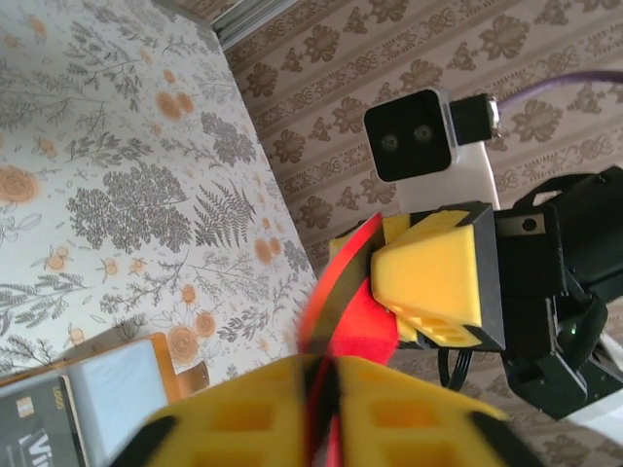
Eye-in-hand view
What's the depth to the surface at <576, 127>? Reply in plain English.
I'd estimate 0.542 meters.
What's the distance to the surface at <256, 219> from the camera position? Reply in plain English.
Maybe 0.590 meters.
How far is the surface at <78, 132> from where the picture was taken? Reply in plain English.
About 0.361 meters from the camera.
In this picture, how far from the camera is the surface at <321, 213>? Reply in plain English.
Approximately 0.749 meters.
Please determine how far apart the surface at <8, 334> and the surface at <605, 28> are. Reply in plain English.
Around 0.765 meters, point to point.
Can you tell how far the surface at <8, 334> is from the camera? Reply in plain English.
0.258 meters from the camera.
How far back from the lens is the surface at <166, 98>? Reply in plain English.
Estimated at 0.497 meters.
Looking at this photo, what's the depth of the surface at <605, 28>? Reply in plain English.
0.529 meters, roughly.
